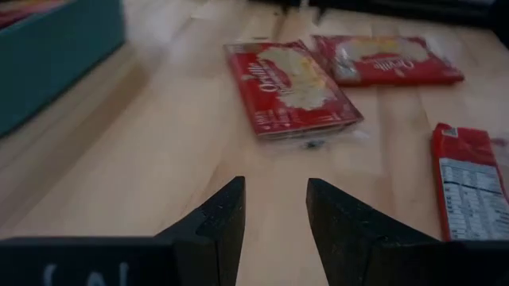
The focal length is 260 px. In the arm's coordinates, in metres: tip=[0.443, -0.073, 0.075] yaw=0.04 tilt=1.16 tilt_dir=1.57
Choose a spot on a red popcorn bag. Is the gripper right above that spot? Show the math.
Red popcorn bag: pixel (297, 104)
Spot straight below the gripper: (262, 263)
Error right in the image ≈ 0.034 m
Error up in the image ≈ 0.139 m
Image right, in the arm's axes = (cos(yaw), sin(yaw)) = (cos(0.04), sin(0.04)) = (0.999, 0.040)
Image up, in the arm's axes = (-sin(yaw), cos(yaw)) = (-0.040, 0.999)
Move = error right · image right + error up · image up = 0.034 · (0.999, 0.040) + 0.139 · (-0.040, 0.999) = (0.028, 0.140) m
New position = tip + move = (0.443, -0.073) + (0.028, 0.140) = (0.471, 0.067) m
Length of the move = √(0.028² + 0.140²) = 0.143 m
Lined up (within 0.02 m)? 0.143 ≥ 0.02, so no
